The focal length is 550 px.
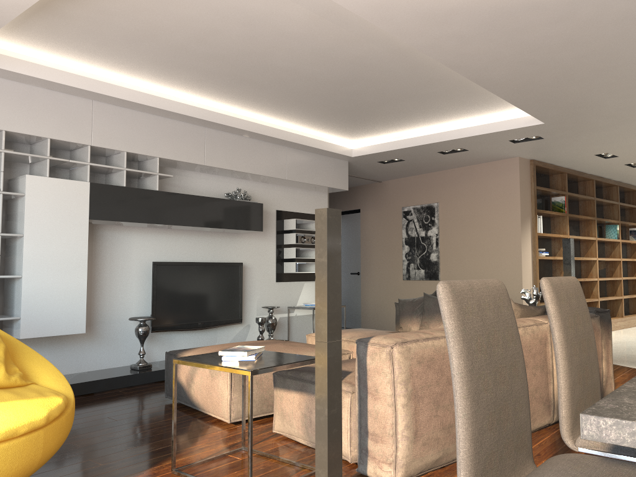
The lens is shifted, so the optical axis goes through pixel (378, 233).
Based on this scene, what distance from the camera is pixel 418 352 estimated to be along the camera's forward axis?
2.64 m

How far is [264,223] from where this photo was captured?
6707 millimetres

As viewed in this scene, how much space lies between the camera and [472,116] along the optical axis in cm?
601

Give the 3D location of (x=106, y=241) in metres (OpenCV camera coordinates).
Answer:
(-2.56, 0.08, 5.16)

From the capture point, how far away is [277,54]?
427cm

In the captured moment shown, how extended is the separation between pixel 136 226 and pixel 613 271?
7566 millimetres

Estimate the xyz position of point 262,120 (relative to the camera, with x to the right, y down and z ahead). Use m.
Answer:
(-1.29, -1.26, 6.09)

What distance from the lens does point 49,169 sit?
477 cm

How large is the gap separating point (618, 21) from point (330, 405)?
281 cm

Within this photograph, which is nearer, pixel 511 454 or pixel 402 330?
pixel 511 454

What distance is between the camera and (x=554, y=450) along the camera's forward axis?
9.86 ft

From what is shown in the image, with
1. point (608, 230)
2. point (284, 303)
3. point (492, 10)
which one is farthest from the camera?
point (608, 230)

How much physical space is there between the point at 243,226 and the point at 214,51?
87.7 inches

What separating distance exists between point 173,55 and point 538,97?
3.05m

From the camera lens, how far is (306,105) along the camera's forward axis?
5.59m

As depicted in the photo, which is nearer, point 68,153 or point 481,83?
point 481,83

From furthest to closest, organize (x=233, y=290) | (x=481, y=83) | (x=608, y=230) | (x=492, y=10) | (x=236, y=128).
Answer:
(x=608, y=230) → (x=233, y=290) → (x=236, y=128) → (x=481, y=83) → (x=492, y=10)

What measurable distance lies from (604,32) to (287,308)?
15.7 ft

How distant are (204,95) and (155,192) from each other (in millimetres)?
1040

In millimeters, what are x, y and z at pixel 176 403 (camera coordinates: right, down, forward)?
(-1014, 855, 2741)

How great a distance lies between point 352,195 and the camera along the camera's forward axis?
9700 millimetres

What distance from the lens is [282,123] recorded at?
6.25m

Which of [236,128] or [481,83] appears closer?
[481,83]
